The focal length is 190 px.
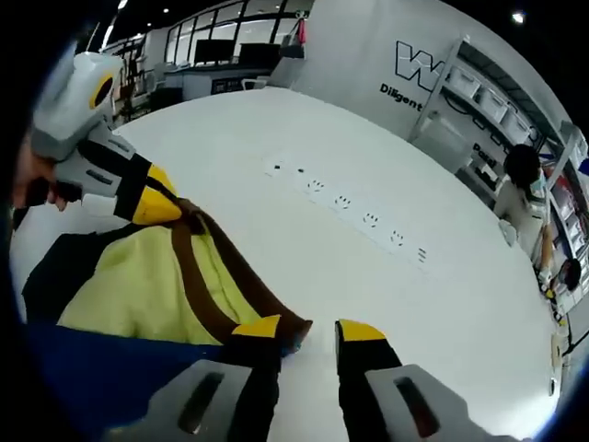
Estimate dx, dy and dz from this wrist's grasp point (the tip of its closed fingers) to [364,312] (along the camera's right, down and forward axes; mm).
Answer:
(41, 16, 26)

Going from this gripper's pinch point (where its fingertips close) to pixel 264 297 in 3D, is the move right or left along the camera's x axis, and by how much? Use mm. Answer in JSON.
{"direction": "left", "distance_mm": 39}

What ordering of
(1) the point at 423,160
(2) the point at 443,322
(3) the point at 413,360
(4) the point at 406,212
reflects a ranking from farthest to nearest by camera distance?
(1) the point at 423,160, (4) the point at 406,212, (2) the point at 443,322, (3) the point at 413,360

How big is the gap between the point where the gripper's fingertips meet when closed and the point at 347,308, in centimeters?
3.7

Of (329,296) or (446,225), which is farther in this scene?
(446,225)

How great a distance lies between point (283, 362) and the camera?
11.4 cm

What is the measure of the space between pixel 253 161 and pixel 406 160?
15.85 inches

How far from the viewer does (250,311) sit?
4.88 inches

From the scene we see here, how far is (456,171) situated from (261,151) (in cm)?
156.1

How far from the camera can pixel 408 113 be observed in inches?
67.59

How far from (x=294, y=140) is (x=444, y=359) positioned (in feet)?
1.315

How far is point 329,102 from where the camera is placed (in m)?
2.061

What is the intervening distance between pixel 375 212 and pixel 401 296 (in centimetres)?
11.9

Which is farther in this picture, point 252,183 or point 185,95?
point 185,95

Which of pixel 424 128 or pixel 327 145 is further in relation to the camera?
pixel 424 128

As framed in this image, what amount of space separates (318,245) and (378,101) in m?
2.377

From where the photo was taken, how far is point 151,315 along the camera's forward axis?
8.0 centimetres

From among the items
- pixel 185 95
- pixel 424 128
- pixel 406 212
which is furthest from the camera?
pixel 185 95

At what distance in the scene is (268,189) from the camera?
225 mm

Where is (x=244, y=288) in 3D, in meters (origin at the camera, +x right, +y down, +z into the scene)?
(-0.043, 0.042, 0.130)

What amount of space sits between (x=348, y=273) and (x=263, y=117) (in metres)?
0.395

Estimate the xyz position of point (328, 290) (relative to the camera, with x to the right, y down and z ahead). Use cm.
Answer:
(2.0, 5.1, 16.0)

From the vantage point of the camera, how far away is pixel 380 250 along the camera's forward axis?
206 millimetres

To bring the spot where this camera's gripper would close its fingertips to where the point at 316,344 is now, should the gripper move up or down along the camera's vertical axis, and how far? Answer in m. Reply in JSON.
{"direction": "down", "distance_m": 0.030}

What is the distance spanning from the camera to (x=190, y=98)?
1495 millimetres

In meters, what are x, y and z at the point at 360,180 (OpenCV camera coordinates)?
(0.088, -0.080, 0.295)

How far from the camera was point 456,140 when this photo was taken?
1.095 metres
